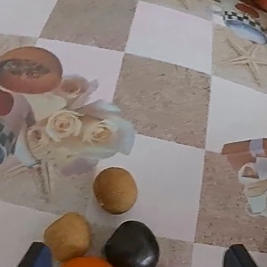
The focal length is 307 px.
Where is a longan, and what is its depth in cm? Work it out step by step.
Pixel: (68, 236)
Endpoints: (58, 218), (80, 256)
Size in pixels = sqrt((80 - 58)^2 + (256 - 218)^2) = 44 px
Physical size ≈ 2.2 cm
Depth = focal length * physical size / size in pixels = 307 * 2.2 / 44 = 15.4 cm
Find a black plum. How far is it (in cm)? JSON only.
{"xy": [132, 247], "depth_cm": 15.1}
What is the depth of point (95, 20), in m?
0.22
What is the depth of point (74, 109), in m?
0.20
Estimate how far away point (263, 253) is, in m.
0.18
